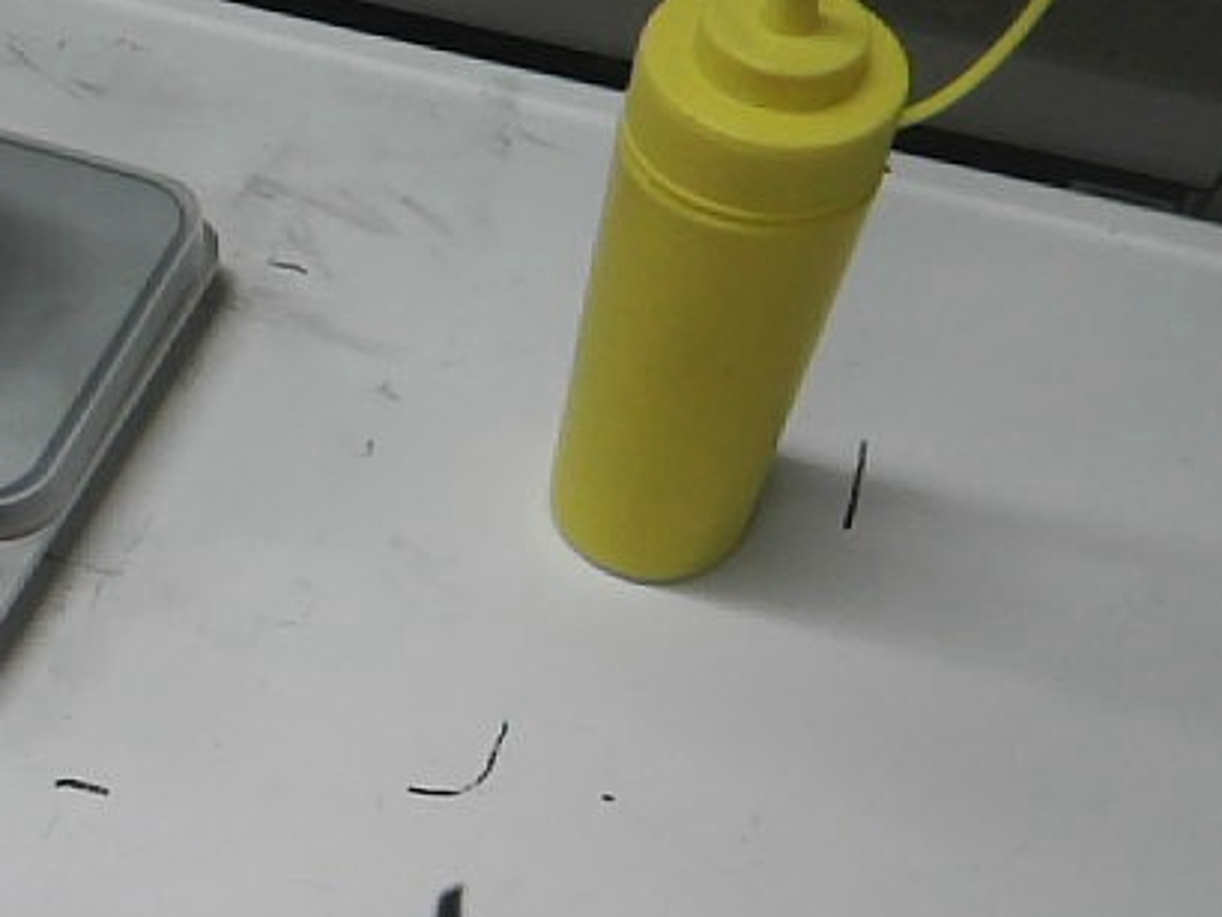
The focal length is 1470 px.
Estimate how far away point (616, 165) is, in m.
0.349
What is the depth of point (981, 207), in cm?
55.1
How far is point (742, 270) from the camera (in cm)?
34.9
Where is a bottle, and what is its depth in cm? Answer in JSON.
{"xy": [769, 91], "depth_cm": 32.0}
